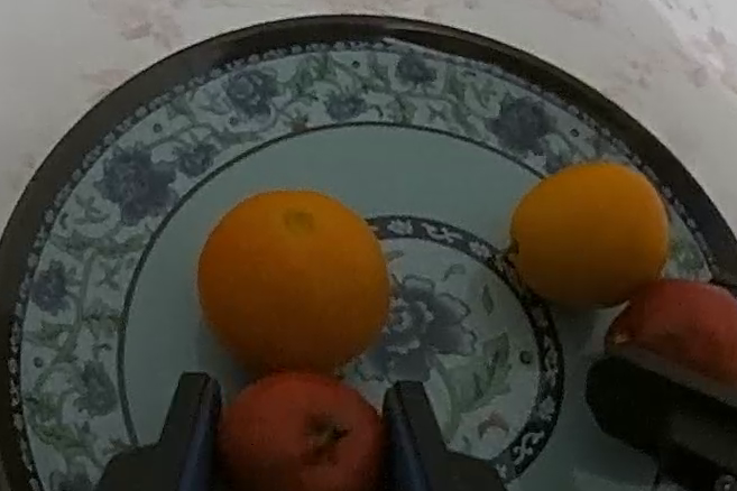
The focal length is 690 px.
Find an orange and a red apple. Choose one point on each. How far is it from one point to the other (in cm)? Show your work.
Orange: pixel (295, 293), depth ≈ 11.6 cm
Red apple: pixel (301, 444), depth ≈ 10.1 cm
Gap in the image plane ≈ 2.2 cm
Depth gap = 11.6 − 10.1 = 1.5 cm
Total distance = √(gap in the image plane² + depth gap²) = √(2.2² + 1.5²) = 2.7 cm
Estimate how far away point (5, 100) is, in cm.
17.6
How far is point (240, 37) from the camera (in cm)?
16.9
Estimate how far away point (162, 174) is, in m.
0.155
